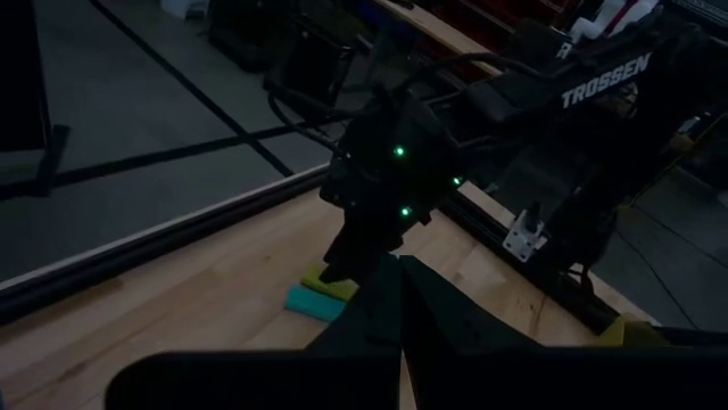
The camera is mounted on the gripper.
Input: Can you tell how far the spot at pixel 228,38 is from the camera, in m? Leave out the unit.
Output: 2.68
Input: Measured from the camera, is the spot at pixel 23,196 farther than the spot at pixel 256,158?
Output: No
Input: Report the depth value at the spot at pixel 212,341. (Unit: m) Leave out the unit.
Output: 0.35
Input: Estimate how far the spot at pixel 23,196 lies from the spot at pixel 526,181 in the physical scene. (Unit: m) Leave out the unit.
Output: 2.96
